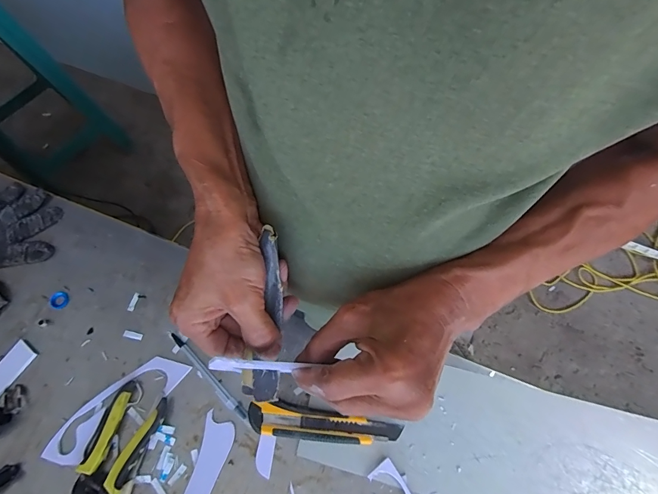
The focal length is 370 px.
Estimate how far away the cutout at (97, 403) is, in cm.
44.5
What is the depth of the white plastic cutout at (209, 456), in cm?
42.1
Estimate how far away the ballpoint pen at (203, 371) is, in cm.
45.4
